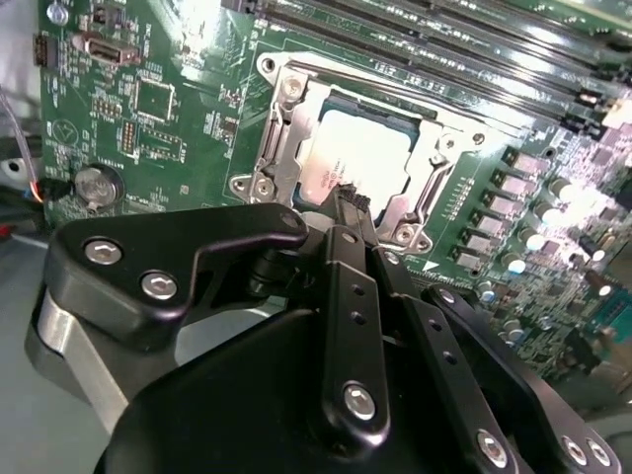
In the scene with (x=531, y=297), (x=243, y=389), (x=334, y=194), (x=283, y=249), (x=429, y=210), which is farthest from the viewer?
(x=531, y=297)

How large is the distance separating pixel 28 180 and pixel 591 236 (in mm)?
290

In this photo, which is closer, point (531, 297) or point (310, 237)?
point (310, 237)

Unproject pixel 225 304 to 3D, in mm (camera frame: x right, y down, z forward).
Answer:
(-24, 19, 107)

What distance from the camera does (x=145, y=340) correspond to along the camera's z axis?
7.1 cm

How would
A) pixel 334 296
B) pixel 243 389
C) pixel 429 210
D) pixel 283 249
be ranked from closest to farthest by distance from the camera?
pixel 243 389 → pixel 334 296 → pixel 283 249 → pixel 429 210

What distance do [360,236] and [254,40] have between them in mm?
91

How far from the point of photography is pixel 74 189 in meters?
0.196

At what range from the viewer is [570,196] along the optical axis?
16.8 centimetres

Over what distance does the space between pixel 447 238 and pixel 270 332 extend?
0.440 ft

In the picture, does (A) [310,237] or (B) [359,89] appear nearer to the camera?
(A) [310,237]

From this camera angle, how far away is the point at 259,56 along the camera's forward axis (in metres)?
0.159

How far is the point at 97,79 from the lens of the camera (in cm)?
16.9

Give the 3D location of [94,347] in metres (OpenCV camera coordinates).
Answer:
(-0.039, 0.020, 0.069)

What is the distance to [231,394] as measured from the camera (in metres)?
0.064

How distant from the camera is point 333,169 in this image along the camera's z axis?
171 mm

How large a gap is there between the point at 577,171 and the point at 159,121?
0.615 ft

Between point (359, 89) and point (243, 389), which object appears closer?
point (243, 389)

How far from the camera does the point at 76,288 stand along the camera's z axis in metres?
0.069

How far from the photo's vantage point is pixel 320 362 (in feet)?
0.234

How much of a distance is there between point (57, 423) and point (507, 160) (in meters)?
0.203

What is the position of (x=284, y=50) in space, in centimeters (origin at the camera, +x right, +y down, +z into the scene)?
(-1.2, -7.4, 15.7)

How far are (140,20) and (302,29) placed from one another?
0.218 ft
